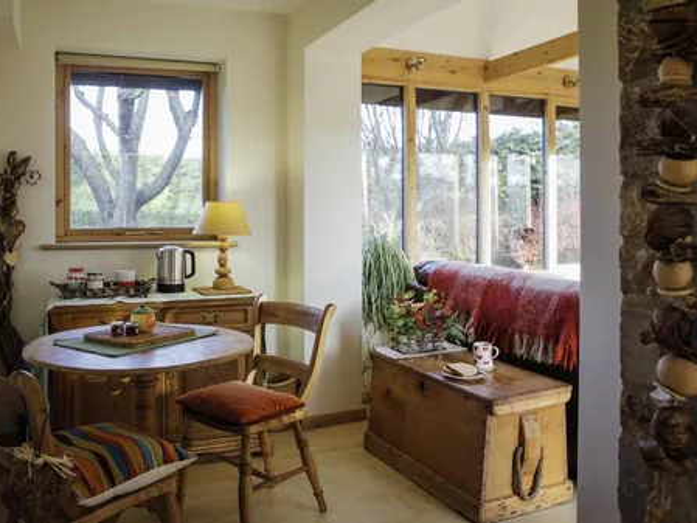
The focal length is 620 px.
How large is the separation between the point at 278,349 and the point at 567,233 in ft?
9.24

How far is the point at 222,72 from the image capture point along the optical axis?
383cm

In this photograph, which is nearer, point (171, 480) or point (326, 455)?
point (171, 480)

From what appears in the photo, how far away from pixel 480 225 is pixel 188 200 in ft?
7.47

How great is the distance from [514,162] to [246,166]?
2.36 metres

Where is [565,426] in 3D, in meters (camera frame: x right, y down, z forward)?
(0.94, 0.72, 2.79)

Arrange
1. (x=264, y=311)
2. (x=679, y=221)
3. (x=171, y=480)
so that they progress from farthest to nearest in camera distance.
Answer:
(x=264, y=311) → (x=171, y=480) → (x=679, y=221)

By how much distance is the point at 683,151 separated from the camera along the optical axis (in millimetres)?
1026

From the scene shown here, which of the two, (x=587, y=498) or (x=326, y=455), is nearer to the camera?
(x=587, y=498)

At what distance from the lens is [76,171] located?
3595 millimetres

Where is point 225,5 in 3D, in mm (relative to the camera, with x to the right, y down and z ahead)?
(-738, -1539, 3710)

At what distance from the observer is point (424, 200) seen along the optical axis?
15.3ft

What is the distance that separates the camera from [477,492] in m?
2.55

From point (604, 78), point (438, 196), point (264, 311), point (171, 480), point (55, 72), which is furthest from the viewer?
point (438, 196)

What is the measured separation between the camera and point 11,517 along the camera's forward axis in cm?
184

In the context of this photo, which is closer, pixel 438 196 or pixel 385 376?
pixel 385 376

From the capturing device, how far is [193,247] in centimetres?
374

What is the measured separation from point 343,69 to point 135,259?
5.53 ft

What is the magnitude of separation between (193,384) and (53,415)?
0.69 meters

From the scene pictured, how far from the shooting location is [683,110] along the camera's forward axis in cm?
103

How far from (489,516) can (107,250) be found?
2.46m

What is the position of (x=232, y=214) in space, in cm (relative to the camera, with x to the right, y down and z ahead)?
(-65, -26, 345)

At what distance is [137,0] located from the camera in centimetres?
354
